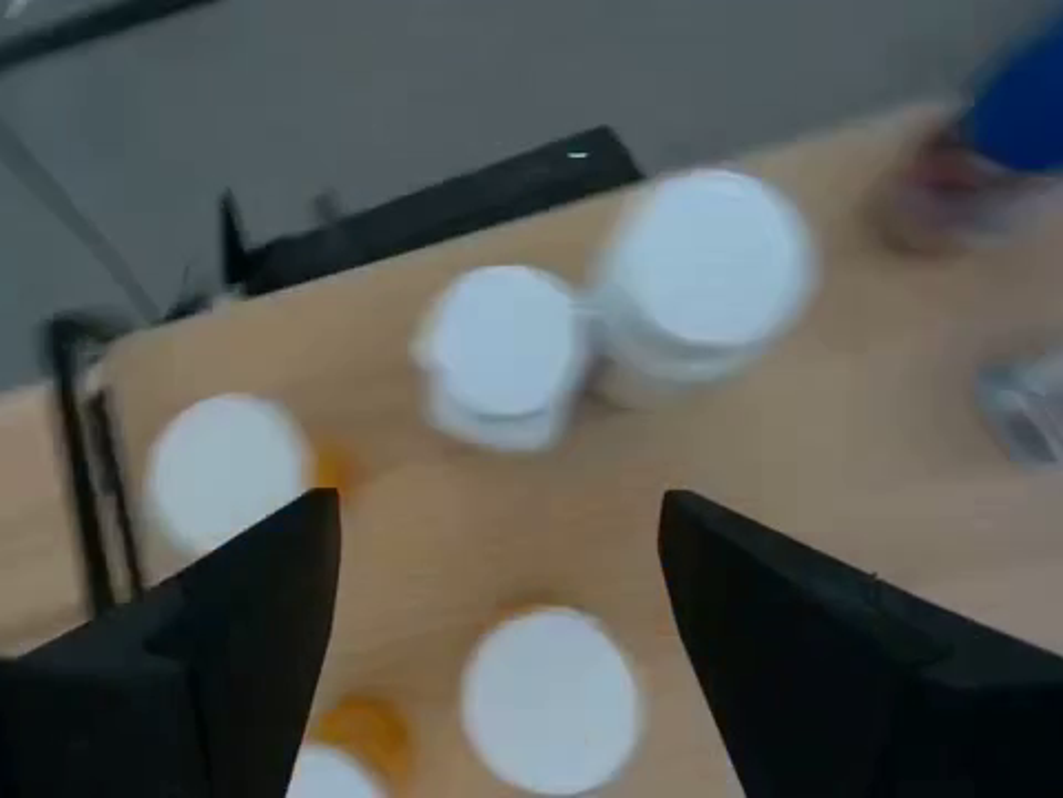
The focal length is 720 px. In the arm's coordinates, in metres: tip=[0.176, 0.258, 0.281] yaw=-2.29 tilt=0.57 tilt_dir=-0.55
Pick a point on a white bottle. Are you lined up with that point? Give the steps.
White bottle: pixel (705, 269)
Where the gripper would land: (523, 545)
Error right in the picture ≈ 0.044 m
Error up in the picture ≈ 0.062 m
Picture right, in the arm's axes = (cos(yaw), sin(yaw)) = (cos(-2.29), sin(-2.29)) = (-0.659, -0.752)
Picture up, in the arm's axes = (-sin(yaw), cos(yaw)) = (0.752, -0.659)
Move = error right · picture right + error up · picture up = 0.044 · (-0.659, -0.752) + 0.062 · (0.752, -0.659) = (0.018, -0.074) m
Goal = tip + move = (0.176, 0.258) + (0.018, -0.074) = (0.194, 0.184) m
Distance to move = √(0.018² + (-0.074)²) = 0.076 m
Lined up (within 0.02 m)? 0.076 ≥ 0.02, so no
